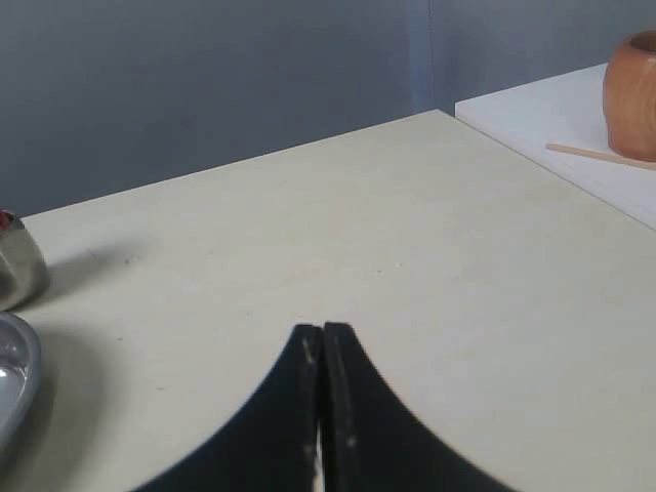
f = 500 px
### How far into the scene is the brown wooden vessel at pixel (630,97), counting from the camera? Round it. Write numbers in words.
nineteen inches

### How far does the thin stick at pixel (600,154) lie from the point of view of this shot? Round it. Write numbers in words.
twenty inches

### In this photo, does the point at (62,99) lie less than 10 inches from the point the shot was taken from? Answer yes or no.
no

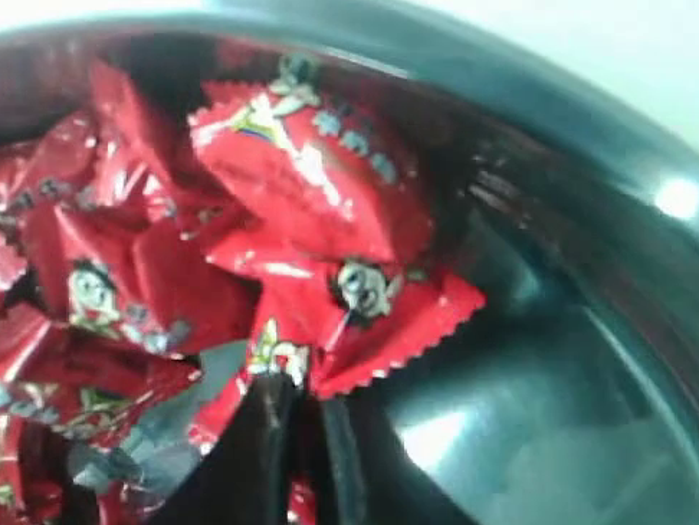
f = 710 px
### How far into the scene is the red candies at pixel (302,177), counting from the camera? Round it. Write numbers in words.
four inches

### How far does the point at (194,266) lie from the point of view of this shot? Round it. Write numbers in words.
four inches

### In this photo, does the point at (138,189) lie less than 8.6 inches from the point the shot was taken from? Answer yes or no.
yes

